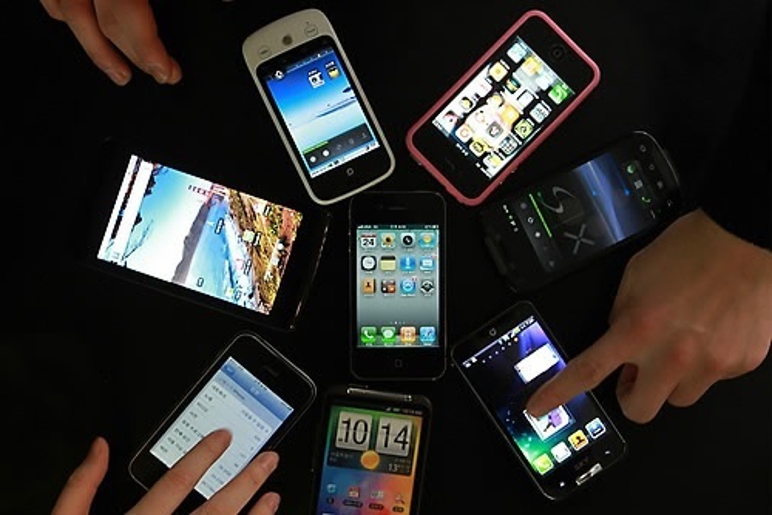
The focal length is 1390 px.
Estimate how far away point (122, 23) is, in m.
0.82
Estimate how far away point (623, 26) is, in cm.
84.6
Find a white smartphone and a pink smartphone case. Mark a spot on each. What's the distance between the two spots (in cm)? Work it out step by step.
White smartphone: at (318, 105), depth ≈ 84.5 cm
Pink smartphone case: at (533, 142), depth ≈ 84.4 cm
Difference in the image plane ≈ 13.2 cm
Depth difference = 84.5 - 84.4 = 0.1 cm
Distance = √(difference in the image plane² + depth difference²) = √(13.2² + 0.1²) = 13.2 cm
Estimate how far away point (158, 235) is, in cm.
84.4
